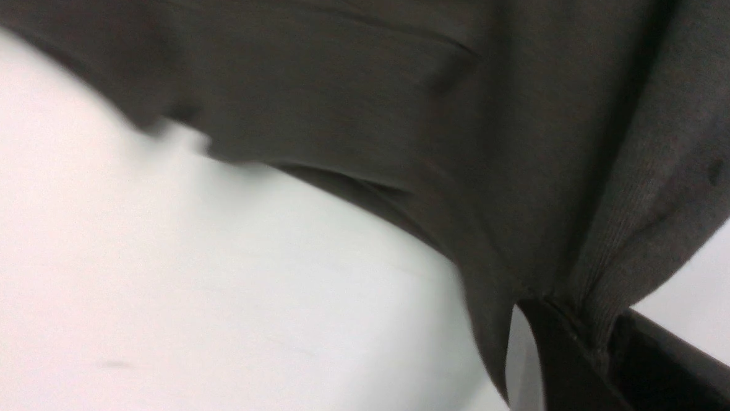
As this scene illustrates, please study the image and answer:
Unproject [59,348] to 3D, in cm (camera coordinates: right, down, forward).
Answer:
(-12.6, 5.9, 23.0)

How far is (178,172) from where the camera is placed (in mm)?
212

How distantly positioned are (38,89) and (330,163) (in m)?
0.11

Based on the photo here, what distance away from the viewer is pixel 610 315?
10.7cm

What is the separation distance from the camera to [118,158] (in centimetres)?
21.1

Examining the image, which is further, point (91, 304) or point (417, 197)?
point (91, 304)

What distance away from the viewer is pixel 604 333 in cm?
10.3

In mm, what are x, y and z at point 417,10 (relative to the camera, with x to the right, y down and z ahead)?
(17, -63, 181)

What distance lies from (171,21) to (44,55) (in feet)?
0.16

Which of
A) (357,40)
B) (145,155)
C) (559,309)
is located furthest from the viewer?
(145,155)

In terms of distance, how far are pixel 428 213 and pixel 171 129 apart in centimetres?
10.0

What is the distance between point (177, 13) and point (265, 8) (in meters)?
0.03

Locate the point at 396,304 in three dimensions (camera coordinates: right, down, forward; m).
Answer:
(0.013, 0.040, 0.225)

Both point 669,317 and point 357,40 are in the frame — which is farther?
point 669,317

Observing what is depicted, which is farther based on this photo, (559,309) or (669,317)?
(669,317)

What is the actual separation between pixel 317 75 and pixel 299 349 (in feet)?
0.37

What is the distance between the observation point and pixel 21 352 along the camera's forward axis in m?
0.23

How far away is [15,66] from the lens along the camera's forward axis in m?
0.20

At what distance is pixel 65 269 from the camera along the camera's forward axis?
222mm

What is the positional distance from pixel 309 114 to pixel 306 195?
37 millimetres

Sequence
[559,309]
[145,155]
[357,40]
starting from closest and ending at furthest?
[559,309]
[357,40]
[145,155]

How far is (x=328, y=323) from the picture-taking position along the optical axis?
0.745 ft

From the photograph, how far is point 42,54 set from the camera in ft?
0.66
